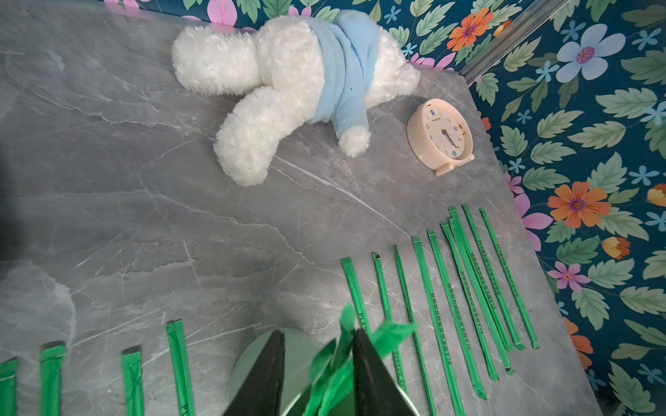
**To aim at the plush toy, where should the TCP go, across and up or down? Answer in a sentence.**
Before approaching the plush toy, the arm must first move 0.9cm left and 10.0cm up.

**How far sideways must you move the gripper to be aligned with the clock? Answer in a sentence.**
The off-center distance of the clock from the gripper centerline is 21.5cm right.

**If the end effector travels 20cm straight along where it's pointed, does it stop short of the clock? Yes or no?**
yes

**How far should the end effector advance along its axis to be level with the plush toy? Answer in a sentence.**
Depth-wise, along the approach, the plush toy lies in front of the fingers by 23.0cm.

